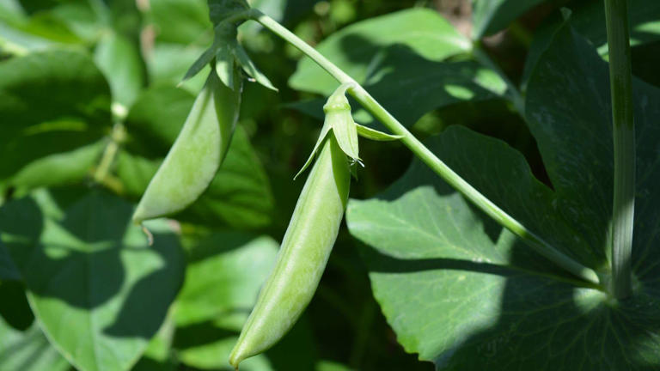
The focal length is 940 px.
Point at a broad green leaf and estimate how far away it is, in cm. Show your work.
Position in the image: (419, 85)
Edges: (289, 106), (500, 78)
Span in pixels = sqrt((500 - 289)^2 + (106 - 78)^2) = 213 px
True span ≈ 6.4 cm
Distance = focal length * true span / span in pixels = 940 * 6.4 / 213 = 28.2 cm
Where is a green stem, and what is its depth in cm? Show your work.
Position in the image: (431, 157)
Edges: (256, 10), (596, 283)
Span in pixels = sqrt((596 - 256)^2 + (283 - 10)^2) = 436 px
True span ≈ 10.1 cm
Distance = focal length * true span / span in pixels = 940 * 10.1 / 436 = 21.8 cm
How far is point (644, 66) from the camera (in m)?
0.29
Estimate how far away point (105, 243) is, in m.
0.32
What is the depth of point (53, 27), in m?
0.38
